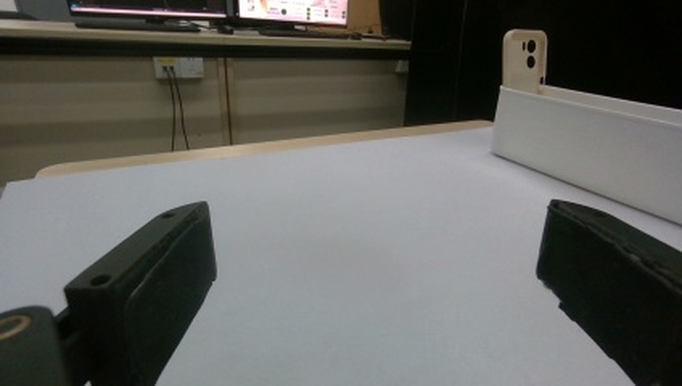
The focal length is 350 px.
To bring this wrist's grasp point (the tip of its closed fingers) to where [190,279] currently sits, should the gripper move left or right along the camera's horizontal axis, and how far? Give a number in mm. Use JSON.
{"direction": "left", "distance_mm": 43}

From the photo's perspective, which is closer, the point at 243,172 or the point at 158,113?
the point at 243,172

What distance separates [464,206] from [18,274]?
0.365m

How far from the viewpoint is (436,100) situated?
149.5cm

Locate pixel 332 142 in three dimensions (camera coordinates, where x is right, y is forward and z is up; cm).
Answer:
(-1.5, 56.8, 8.3)

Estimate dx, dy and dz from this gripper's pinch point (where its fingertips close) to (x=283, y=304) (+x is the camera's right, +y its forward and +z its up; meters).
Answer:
(-0.046, 0.108, -0.063)

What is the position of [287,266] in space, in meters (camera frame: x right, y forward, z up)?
(-0.040, 0.255, -0.053)

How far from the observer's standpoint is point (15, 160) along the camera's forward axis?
3.842 ft

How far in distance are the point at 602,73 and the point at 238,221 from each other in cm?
111.4

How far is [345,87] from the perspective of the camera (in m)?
1.728

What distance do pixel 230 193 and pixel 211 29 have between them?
1406 mm

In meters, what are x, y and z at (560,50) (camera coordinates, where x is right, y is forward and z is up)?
(0.674, 1.066, 0.439)

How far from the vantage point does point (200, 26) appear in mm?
1529

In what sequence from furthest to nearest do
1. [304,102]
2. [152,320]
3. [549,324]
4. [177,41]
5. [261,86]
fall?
1. [304,102]
2. [261,86]
3. [177,41]
4. [549,324]
5. [152,320]

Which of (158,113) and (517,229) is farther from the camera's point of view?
(158,113)

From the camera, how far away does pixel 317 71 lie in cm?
162.1

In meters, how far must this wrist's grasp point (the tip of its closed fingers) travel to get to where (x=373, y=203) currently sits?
0.237

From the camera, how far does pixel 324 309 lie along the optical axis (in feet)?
0.721

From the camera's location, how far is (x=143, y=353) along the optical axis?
0.202 ft

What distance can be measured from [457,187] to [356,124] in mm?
1505

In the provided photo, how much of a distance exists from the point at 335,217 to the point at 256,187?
95 millimetres

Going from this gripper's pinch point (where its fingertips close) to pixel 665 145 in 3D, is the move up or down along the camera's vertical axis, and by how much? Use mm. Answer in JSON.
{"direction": "up", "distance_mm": 54}

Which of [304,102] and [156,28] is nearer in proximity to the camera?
[156,28]

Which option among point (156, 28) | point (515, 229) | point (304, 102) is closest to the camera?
point (515, 229)

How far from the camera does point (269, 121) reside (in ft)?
5.264

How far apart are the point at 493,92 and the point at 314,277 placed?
4.294 ft

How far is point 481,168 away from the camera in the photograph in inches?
17.88
